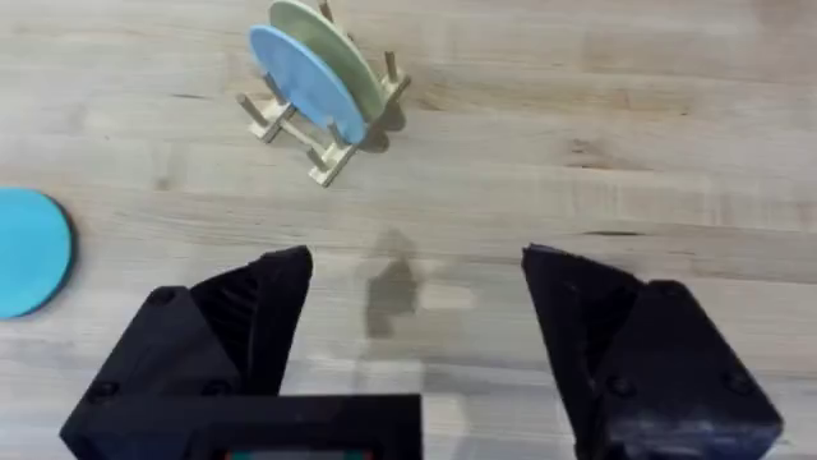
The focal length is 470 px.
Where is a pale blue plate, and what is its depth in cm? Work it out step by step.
Pixel: (310, 84)
Edge pixels: (252, 27), (363, 138)
Size in the image = sqrt((363 - 252)**2 + (138 - 27)**2) = 157 px
True size ~ 11.1 cm
Depth = focal length * true size / size in the image = 470 * 11.1 / 157 = 33.2 cm
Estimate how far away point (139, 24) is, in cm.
44.5
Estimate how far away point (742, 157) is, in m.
0.423
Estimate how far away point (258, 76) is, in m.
0.436
